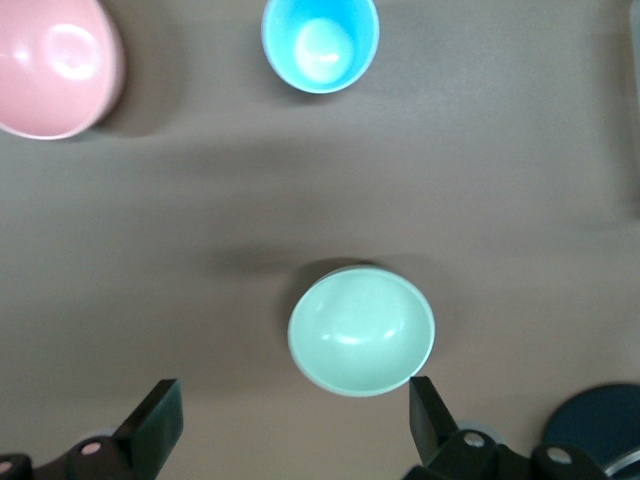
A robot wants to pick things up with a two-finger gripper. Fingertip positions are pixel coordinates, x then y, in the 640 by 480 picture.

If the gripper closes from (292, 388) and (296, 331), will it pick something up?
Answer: No

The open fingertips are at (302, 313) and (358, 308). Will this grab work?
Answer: No

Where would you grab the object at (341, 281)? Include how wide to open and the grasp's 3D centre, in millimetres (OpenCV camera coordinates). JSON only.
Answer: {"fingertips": [[348, 250], [349, 310]], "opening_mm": 65, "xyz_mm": [27, 40, 391]}

